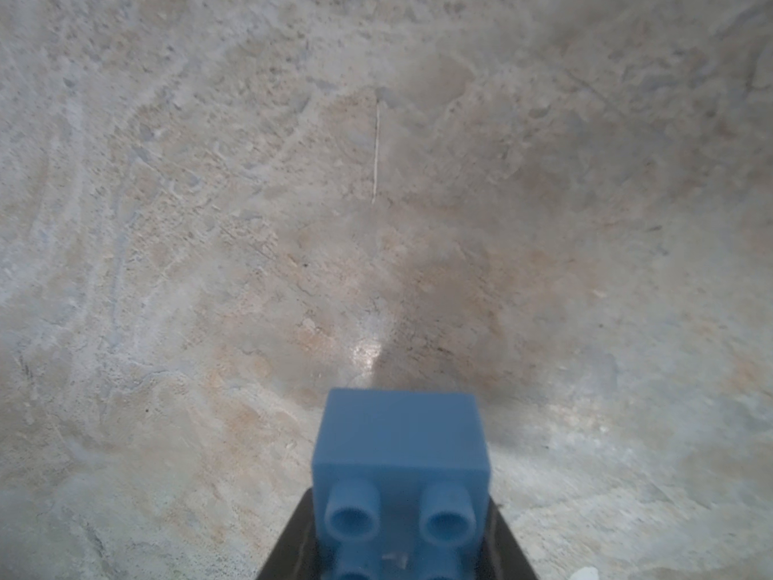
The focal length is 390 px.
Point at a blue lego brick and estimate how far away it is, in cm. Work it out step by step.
Position in the image: (399, 468)
Endpoints: (313, 497), (488, 497)
Apparent size = 488 − 313 = 175 px
Actual size ≈ 3.4 cm
Distance from the camera = focal length × actual size ÷ apparent size = 390 × 3.4 ÷ 175 = 7.6 cm
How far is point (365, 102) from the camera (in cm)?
10.4
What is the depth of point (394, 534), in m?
0.077
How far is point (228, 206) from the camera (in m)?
0.119
